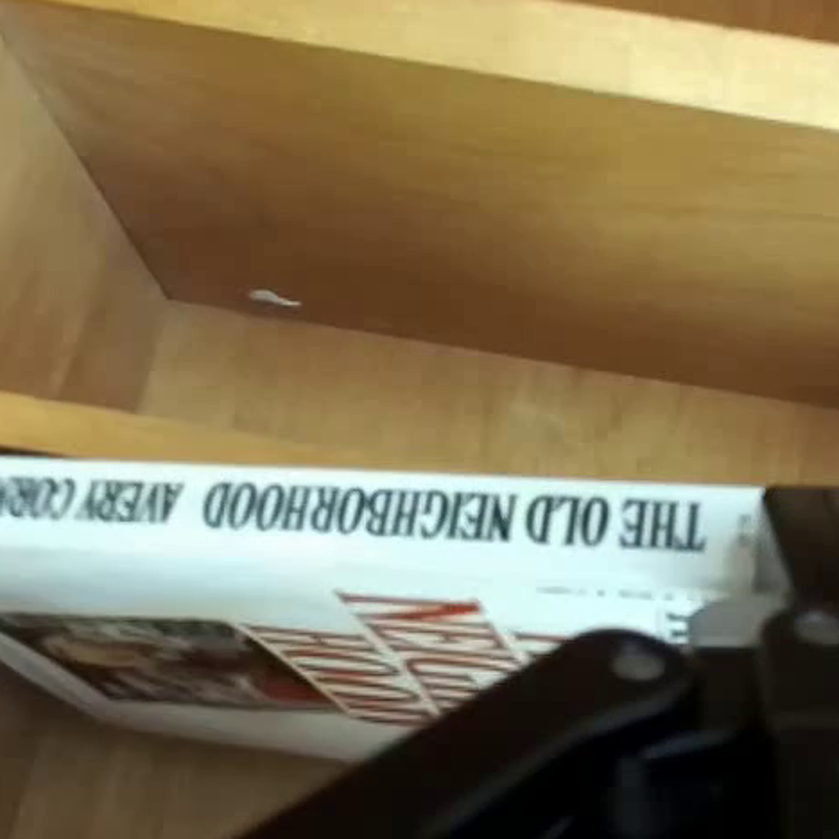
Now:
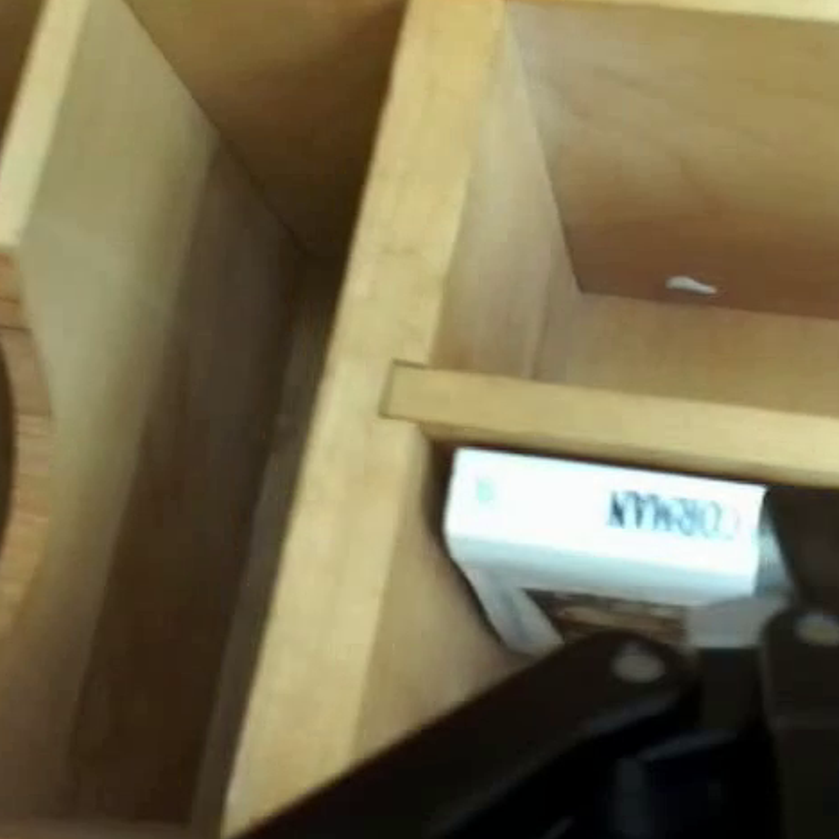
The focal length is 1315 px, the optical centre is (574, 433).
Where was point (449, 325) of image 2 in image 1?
out of view
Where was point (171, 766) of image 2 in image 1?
out of view
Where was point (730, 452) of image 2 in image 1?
[153, 454]
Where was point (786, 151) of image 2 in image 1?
[312, 169]
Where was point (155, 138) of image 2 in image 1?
out of view
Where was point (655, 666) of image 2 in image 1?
on the gripper
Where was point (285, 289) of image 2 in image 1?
out of view
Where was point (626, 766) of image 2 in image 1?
on the gripper
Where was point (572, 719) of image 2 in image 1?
on the gripper
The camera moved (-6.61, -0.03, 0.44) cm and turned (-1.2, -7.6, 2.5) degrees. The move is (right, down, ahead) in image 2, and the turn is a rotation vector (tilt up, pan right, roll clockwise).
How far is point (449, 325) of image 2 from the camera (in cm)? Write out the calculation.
In image 1: out of view, so can't triangulate
Estimated depth ≈ 23.3 cm
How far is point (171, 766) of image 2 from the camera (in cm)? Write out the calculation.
In image 1: out of view, so can't triangulate
Estimated depth ≈ 32.8 cm
